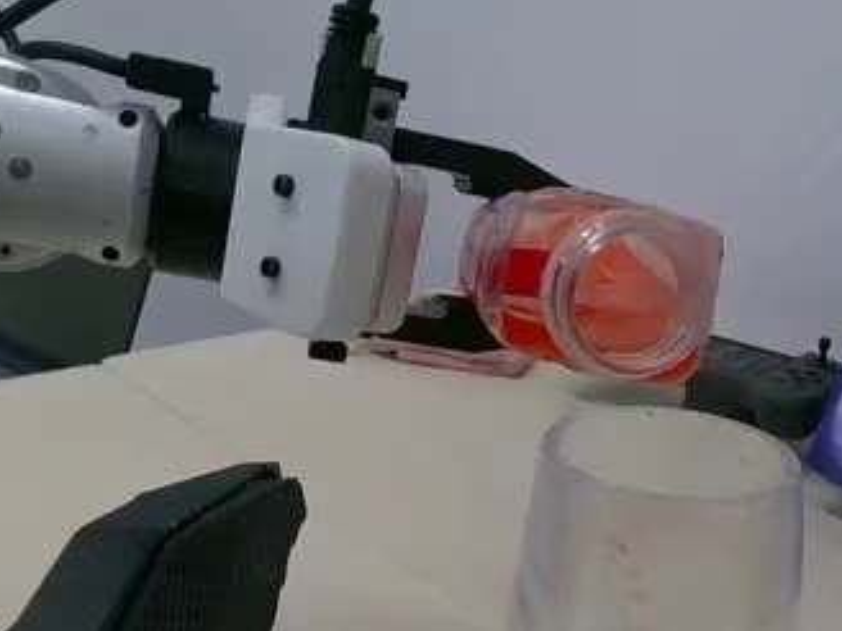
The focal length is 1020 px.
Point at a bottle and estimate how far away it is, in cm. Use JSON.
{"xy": [594, 283], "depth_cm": 24.2}
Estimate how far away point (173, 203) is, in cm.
27.1
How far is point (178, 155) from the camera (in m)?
0.27
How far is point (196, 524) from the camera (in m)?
0.08
